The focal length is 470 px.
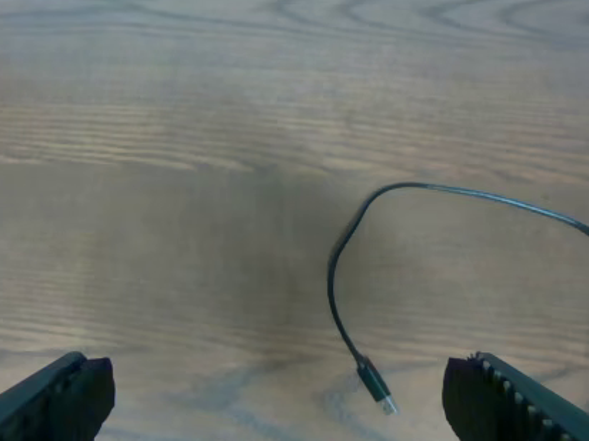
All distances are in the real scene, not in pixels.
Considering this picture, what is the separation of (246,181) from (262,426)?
0.743ft

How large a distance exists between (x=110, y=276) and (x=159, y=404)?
0.406ft

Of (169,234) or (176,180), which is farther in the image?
(176,180)

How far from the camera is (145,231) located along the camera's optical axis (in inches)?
17.34

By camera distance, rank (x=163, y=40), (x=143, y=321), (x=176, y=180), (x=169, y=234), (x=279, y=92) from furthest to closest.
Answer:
(x=163, y=40) → (x=279, y=92) → (x=176, y=180) → (x=169, y=234) → (x=143, y=321)

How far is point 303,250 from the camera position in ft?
1.424

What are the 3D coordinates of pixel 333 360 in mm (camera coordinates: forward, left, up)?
(388, -32, -116)

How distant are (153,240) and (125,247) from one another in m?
0.027

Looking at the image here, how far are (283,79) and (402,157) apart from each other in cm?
16.5

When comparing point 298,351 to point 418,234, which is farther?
point 418,234

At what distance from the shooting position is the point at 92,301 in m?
0.407

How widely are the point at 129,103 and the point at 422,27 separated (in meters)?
0.363

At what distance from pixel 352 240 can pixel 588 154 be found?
0.271 metres

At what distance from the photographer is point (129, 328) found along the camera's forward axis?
397 millimetres

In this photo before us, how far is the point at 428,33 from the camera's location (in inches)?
22.38

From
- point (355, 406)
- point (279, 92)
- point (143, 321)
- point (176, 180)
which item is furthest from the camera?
point (279, 92)

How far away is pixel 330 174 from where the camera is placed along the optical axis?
0.473 metres

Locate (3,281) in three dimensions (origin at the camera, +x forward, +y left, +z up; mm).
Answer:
(414, 266, -56)

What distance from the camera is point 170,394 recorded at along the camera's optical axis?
373 millimetres

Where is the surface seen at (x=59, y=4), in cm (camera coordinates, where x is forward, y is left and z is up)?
(58.8, 30.6, 28.1)

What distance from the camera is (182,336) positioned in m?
0.395

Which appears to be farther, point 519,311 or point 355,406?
point 519,311

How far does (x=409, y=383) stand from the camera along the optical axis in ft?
1.251
